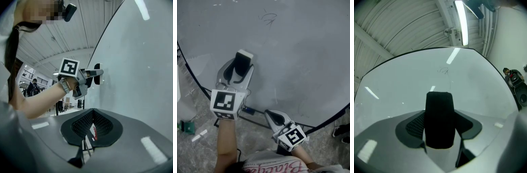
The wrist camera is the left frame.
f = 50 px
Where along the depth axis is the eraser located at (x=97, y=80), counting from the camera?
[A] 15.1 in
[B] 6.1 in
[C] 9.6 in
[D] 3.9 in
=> [C]
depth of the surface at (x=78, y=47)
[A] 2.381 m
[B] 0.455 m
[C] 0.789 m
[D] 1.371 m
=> [D]
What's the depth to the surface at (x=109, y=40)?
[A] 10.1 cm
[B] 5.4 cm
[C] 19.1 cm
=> [C]
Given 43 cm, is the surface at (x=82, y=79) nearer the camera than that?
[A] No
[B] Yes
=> [B]
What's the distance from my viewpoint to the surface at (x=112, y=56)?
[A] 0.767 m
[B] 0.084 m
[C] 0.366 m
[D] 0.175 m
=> [D]
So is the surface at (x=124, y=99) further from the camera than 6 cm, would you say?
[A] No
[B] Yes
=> [B]
